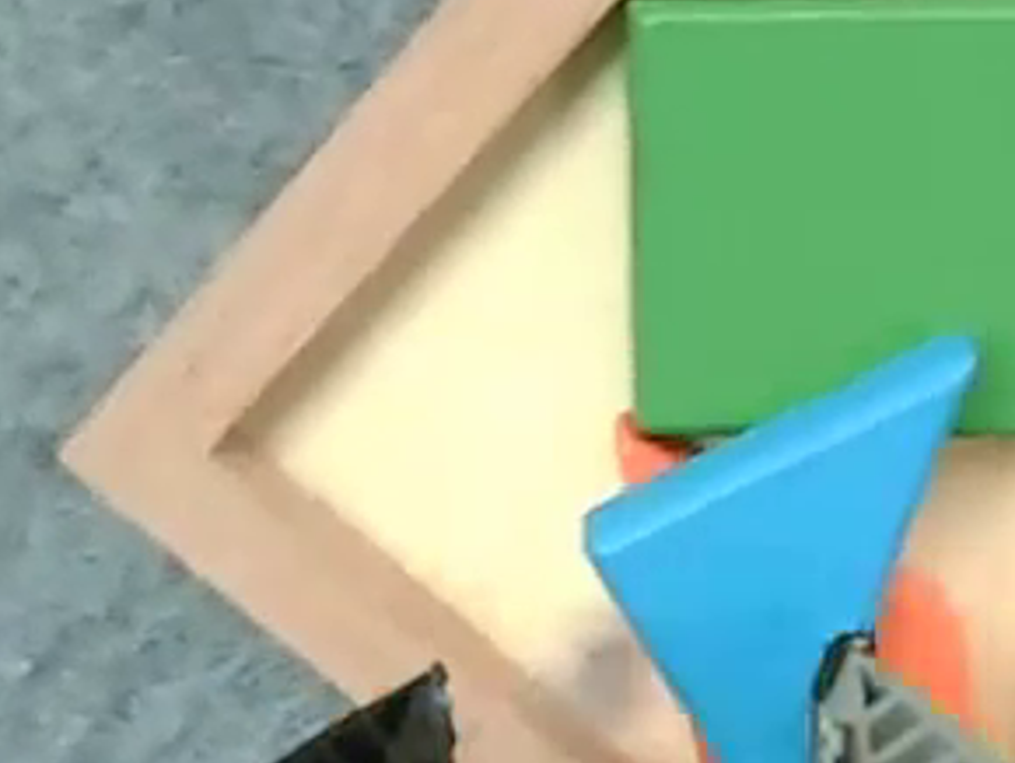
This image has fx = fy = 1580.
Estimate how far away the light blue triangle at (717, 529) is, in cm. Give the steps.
Real size ≈ 2.2 cm
Endpoints: (626, 494), (883, 594)
Size in the image = sqrt((883 - 626)^2 + (594 - 494)^2) = 276 px
Distance from the camera = focal length * real size / size in the image = 1580 * 2.2 / 276 = 12.6 cm
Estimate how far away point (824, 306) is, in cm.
12.6
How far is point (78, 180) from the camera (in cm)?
13.7
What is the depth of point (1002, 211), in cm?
12.2
